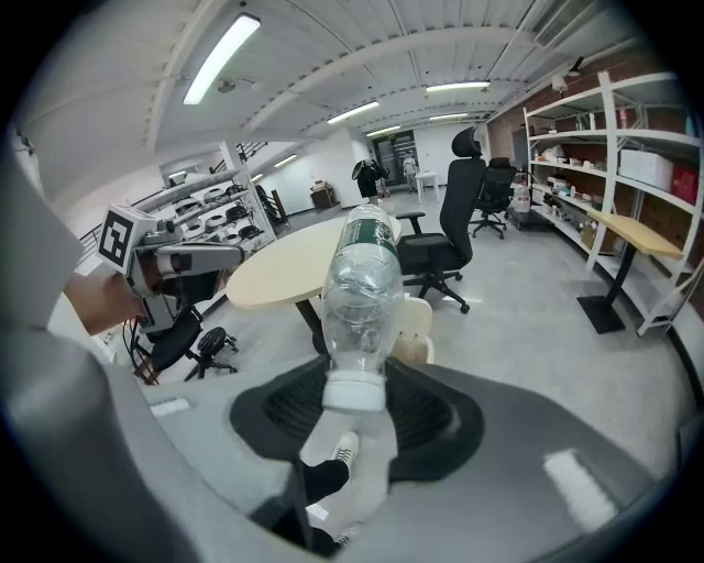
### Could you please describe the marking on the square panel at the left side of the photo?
A black-and-white square fiducial-style pattern

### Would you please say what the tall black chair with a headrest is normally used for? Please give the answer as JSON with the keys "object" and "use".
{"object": "black office chair", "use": "sitting, usually at a desk or table"}

### distance camera the point near x=418, y=328
Round it.
about 2 feet

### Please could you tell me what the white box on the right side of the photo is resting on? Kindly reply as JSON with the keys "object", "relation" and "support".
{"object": "white box", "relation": "on", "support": "white shelving unit"}

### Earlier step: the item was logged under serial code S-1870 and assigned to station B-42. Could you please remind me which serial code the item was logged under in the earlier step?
The item was logged under serial code S-1870.

